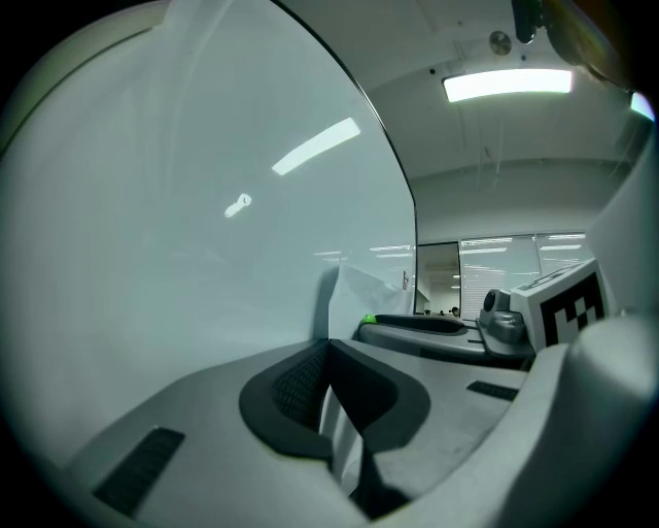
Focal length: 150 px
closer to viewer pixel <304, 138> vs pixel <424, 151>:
pixel <304, 138>
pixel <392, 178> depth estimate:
11 inches
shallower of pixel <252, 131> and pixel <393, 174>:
pixel <252, 131>
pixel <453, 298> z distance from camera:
90 inches
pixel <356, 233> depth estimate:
6 inches
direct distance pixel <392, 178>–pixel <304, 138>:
10 inches
